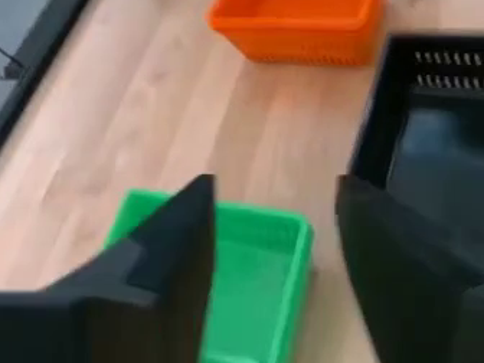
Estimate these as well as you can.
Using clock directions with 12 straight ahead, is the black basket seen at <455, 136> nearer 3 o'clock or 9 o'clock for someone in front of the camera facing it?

9 o'clock

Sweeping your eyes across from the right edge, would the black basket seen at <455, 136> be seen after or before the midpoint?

Before

